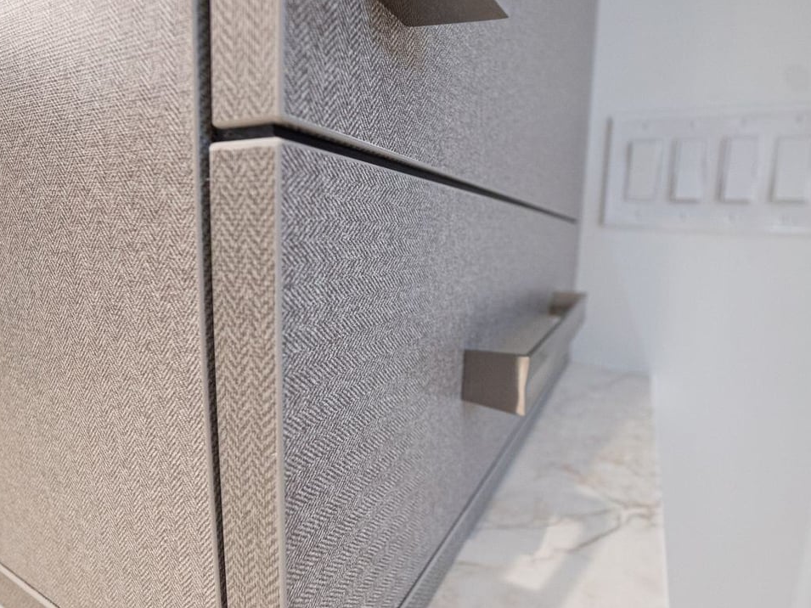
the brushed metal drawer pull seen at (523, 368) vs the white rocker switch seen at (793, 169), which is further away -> The white rocker switch.
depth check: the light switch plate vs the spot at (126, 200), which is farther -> The light switch plate.
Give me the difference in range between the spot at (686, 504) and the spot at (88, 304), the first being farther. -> 35.2 cm.
